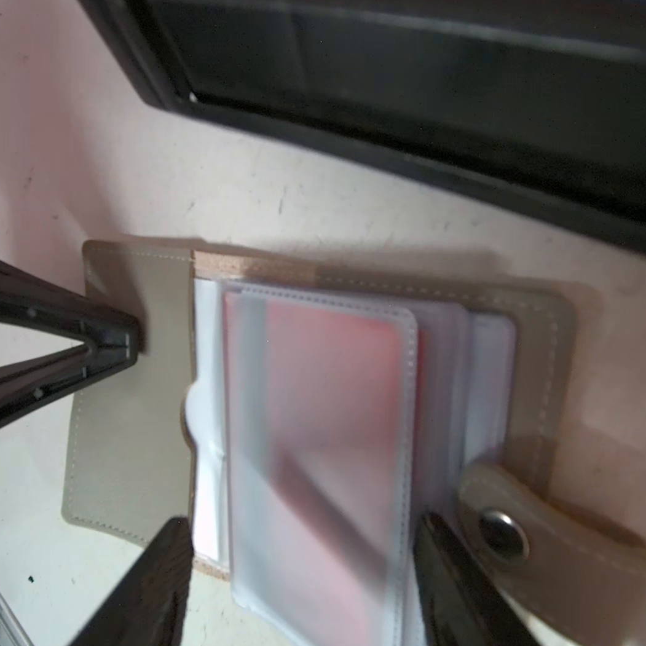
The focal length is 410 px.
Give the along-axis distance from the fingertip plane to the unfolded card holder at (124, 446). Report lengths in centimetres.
5.9 centimetres ahead.
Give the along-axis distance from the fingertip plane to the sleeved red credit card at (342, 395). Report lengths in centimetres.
1.6 centimetres ahead.
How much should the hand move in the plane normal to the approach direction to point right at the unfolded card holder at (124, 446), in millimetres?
It's 72 millimetres left and 31 millimetres down in the gripper's frame.
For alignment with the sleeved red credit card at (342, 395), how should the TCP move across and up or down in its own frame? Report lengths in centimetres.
You'd move 0.8 centimetres right and 2.6 centimetres up.
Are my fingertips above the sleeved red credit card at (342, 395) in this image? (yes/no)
No.
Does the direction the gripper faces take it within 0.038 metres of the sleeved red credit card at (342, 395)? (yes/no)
yes
